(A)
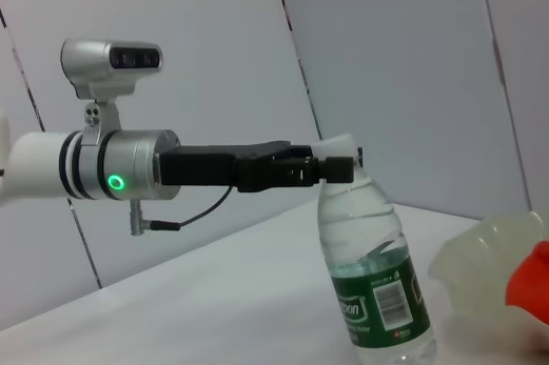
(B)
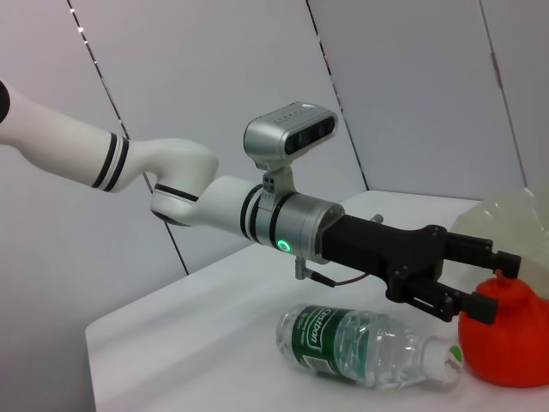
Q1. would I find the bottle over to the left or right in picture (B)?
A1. Right.

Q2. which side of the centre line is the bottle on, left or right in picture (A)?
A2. Right.

